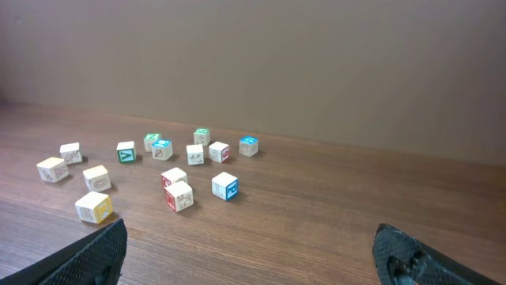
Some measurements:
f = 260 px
**Which direction, right or left, do you sweep the pale cube @ (93, 205) to get it closer to the gripper, as the camera sees it?**
right

**Would you be wrong to say the pale cube @ (93, 205) is in neither the centre nor the right of the picture?**
no

**From the camera's perspective, if the gripper moves sideways to knock the blue-faced cube @ (225, 182) aside, is the gripper side farthest from the blue-faced cube @ (225, 182) its right or left?**
right

